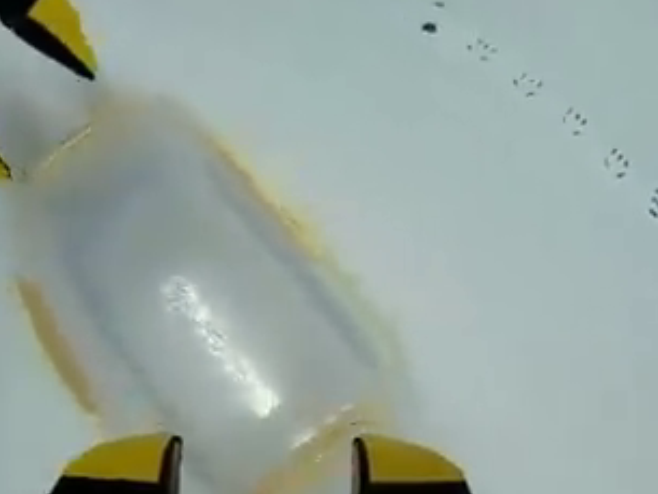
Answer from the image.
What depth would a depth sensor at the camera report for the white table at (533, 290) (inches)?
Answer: 9.4 inches.
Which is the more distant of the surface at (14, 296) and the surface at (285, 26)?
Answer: The surface at (285, 26).
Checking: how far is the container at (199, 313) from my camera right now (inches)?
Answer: 9.1 inches.
